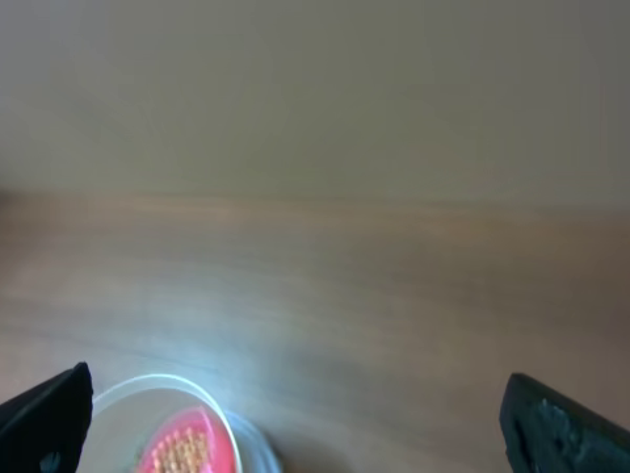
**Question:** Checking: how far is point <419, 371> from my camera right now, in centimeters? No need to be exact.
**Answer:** 36

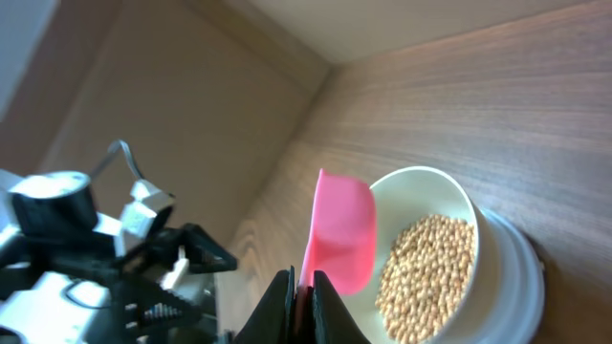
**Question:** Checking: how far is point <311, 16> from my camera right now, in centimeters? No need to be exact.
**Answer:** 76

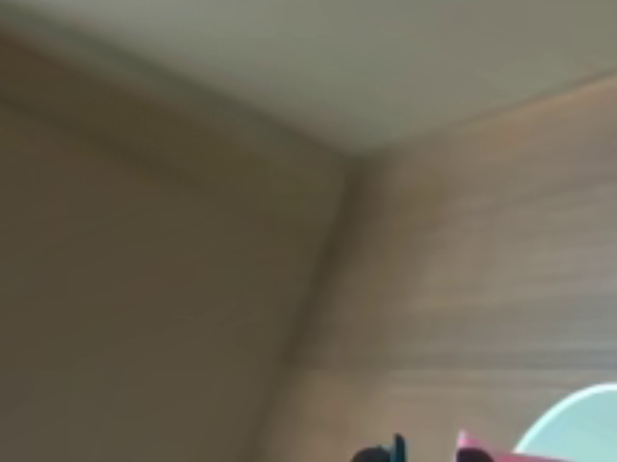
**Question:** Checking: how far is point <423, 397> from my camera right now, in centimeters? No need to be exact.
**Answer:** 79

